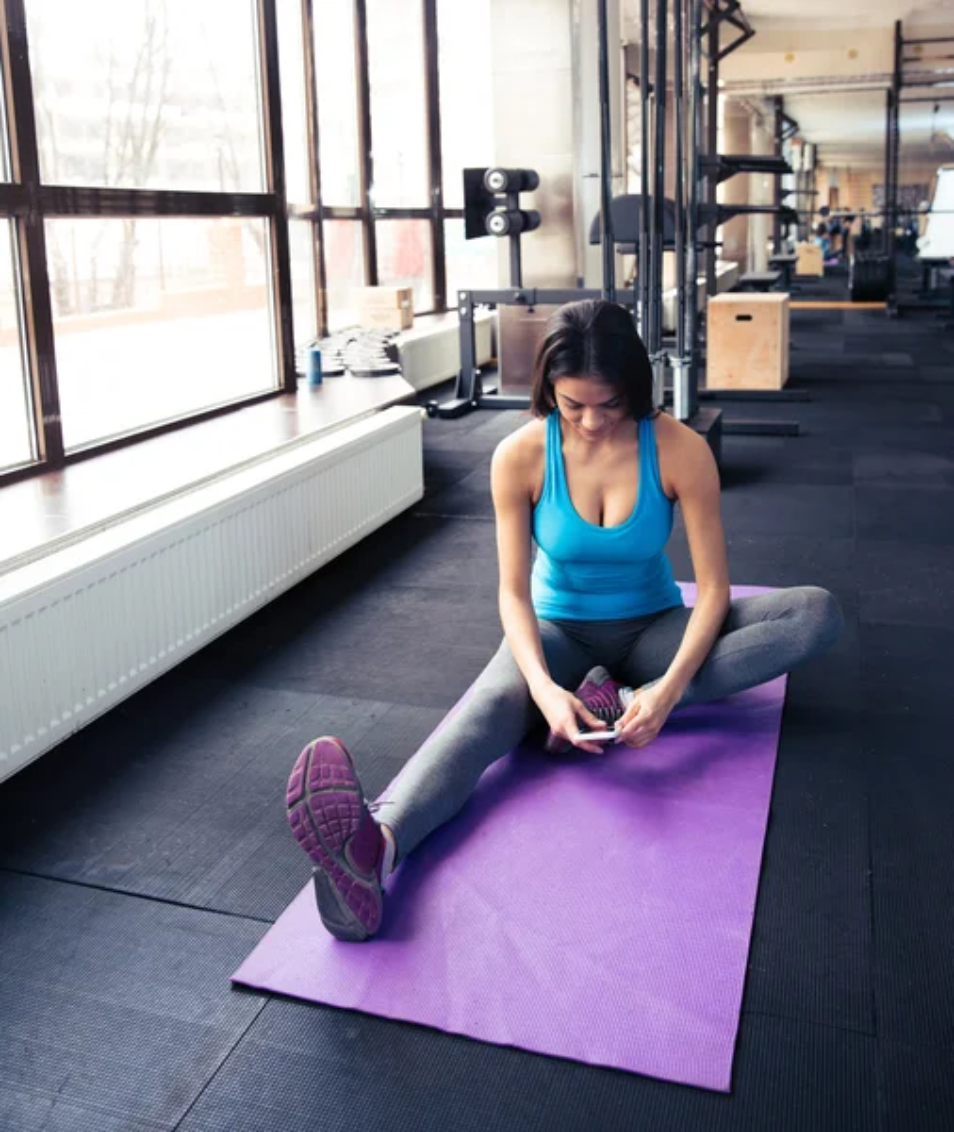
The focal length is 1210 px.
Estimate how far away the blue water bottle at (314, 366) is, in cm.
448.4
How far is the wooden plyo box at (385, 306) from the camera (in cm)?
667.6
